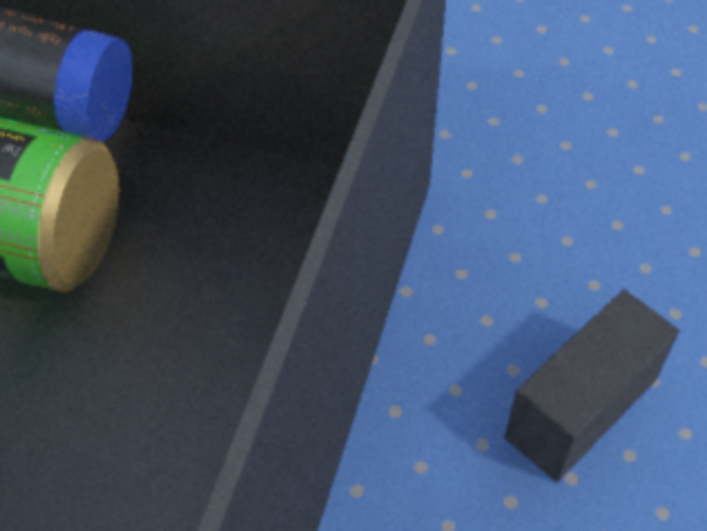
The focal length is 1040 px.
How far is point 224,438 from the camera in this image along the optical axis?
1.582 feet

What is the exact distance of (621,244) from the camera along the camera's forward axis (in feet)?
1.813

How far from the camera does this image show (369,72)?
20.37 inches

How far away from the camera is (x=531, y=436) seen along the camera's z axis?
460 mm

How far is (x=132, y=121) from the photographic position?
1.970 ft

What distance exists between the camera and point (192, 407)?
0.492 meters

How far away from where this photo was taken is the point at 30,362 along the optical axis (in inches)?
19.97

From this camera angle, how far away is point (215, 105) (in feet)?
1.871
